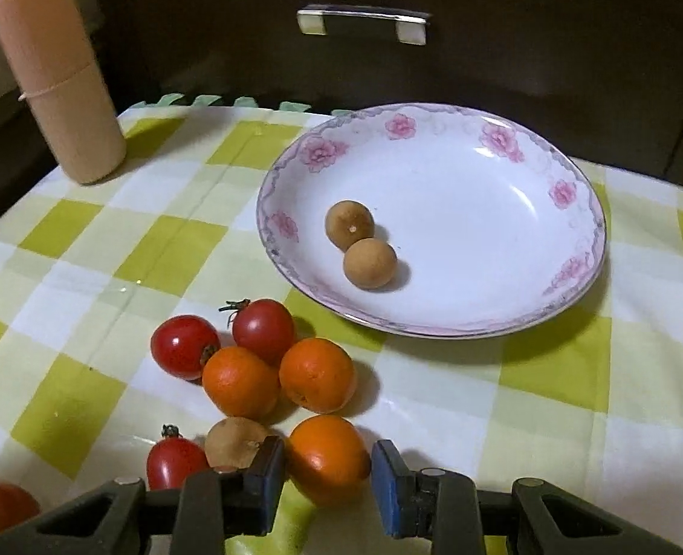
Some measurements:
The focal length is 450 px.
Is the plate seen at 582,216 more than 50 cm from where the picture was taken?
no

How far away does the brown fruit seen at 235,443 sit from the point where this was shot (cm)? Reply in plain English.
The z-distance from the camera to the brown fruit seen at 235,443 is 14 cm.

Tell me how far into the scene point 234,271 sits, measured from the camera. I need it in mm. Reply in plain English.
In this image, the depth of point 234,271 is roughly 246 mm.

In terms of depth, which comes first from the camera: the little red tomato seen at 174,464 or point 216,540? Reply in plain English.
Out of the little red tomato seen at 174,464 and point 216,540, closest to the camera is point 216,540.

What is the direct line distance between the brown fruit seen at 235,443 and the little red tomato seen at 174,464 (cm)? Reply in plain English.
The distance from the brown fruit seen at 235,443 to the little red tomato seen at 174,464 is 2 cm.

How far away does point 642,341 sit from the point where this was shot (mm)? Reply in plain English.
The depth of point 642,341 is 194 mm.

